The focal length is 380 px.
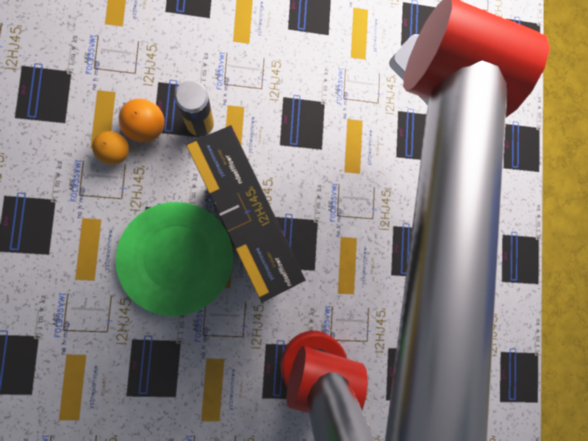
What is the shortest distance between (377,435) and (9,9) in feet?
3.472

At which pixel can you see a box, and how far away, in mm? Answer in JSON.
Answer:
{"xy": [245, 213], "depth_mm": 445}

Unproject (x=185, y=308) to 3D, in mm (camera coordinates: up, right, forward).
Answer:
(-159, -197, 689)

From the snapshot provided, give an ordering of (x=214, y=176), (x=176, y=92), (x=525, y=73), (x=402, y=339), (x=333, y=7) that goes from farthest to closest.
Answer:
1. (x=333, y=7)
2. (x=176, y=92)
3. (x=214, y=176)
4. (x=525, y=73)
5. (x=402, y=339)

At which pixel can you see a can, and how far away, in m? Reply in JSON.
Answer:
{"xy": [195, 107], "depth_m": 0.601}

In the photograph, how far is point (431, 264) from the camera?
1.014 feet

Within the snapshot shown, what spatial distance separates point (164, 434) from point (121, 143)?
524 mm

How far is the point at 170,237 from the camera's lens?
0.705 m

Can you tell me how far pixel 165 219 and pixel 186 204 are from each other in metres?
0.047

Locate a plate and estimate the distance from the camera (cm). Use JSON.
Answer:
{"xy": [174, 259], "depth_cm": 70.3}

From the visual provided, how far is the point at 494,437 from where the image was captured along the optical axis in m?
0.764

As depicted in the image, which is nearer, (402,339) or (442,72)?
(402,339)

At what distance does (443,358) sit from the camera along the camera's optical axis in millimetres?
280

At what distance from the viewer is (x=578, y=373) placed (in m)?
1.566

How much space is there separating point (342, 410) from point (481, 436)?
23.6 centimetres

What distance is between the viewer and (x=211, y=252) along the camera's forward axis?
71.1 centimetres

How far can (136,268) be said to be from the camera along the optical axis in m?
0.688

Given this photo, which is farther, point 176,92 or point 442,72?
point 176,92

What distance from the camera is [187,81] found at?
0.602m

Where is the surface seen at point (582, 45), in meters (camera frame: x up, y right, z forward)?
(0.784, 1.291, 1.698)
